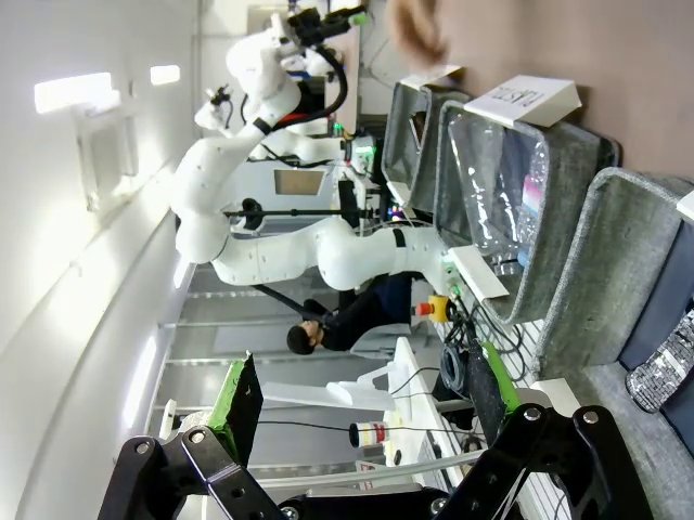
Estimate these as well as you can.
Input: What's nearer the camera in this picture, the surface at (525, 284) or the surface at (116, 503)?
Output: the surface at (116, 503)
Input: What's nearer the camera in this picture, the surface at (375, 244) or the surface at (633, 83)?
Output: the surface at (633, 83)
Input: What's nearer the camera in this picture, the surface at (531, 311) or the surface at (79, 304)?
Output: the surface at (531, 311)
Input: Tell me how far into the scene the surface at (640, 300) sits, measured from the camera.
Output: 27.1 cm
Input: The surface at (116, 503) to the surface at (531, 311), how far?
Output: 38.2 cm
